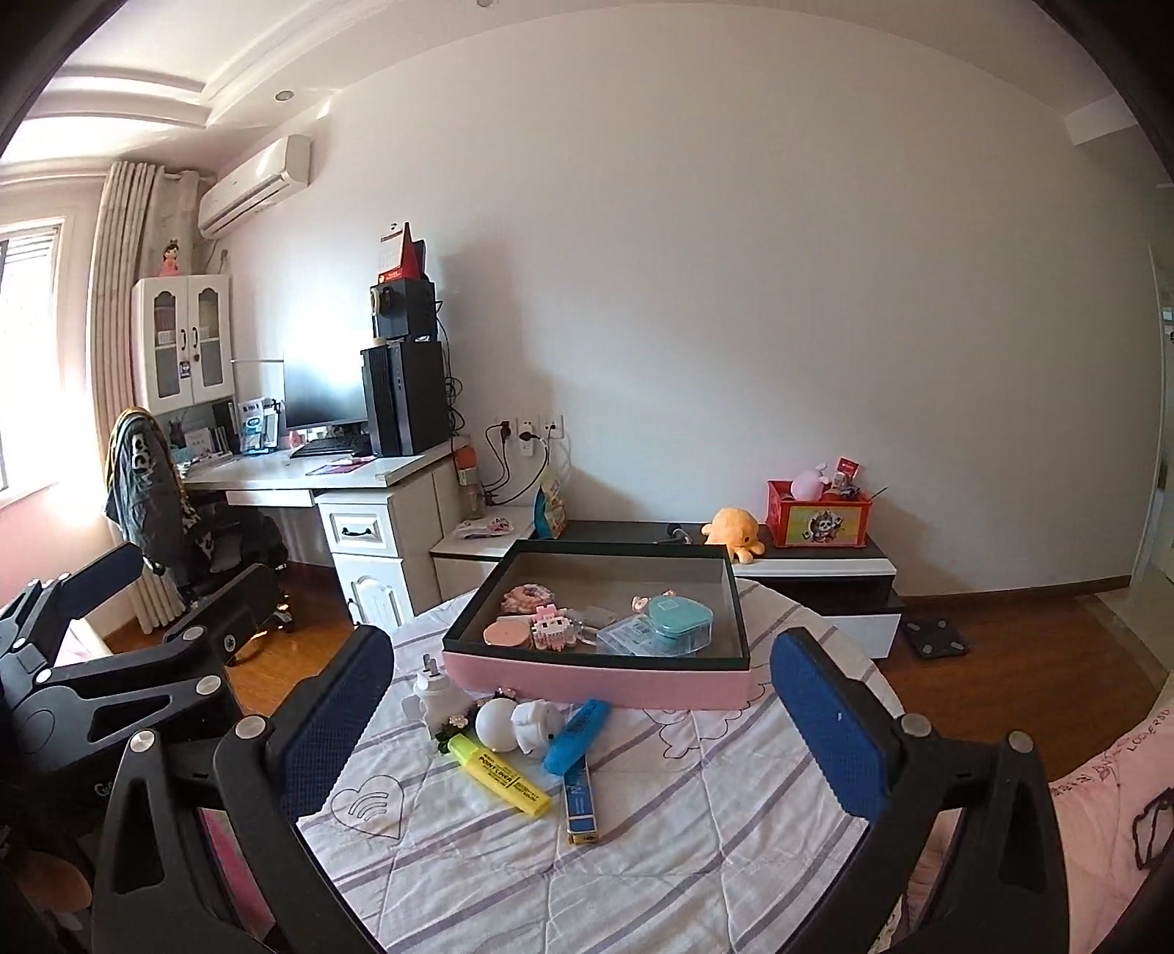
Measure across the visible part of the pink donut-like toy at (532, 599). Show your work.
Actual size ≈ 6.0 cm
Opposite edges: (502, 599), (554, 599)
Size in the image = 554 - 502 = 52 px
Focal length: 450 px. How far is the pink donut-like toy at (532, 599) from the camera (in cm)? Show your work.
Depth = focal length * actual size / size in the image = 450 * 6.0 / 52 = 51.9 cm
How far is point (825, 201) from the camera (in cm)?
114.2
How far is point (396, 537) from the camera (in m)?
1.243
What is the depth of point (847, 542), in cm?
128.7
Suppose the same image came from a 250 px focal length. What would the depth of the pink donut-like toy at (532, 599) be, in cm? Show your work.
Depth = focal length * actual size / size in the image = 250 * 6.0 / 52 = 28.8 cm
